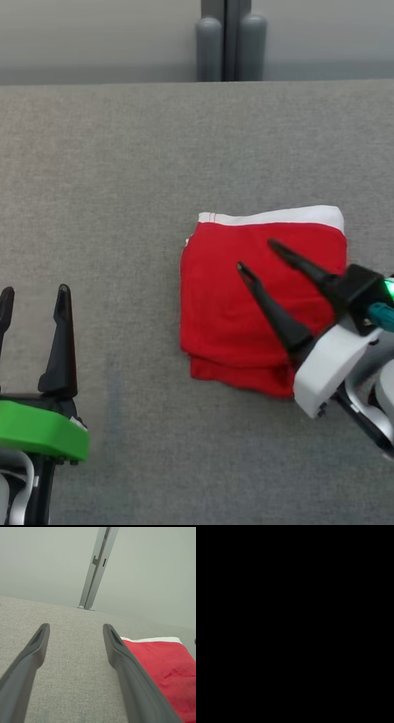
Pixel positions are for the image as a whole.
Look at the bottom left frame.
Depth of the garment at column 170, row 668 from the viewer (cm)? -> About 23.2cm.
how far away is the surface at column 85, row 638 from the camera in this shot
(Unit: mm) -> About 290mm.
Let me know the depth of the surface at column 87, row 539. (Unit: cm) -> About 55.4cm.
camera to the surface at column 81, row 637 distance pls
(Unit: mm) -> About 290mm.
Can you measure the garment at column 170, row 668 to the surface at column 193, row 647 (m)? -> About 0.257m.
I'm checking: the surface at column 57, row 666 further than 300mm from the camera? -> No.
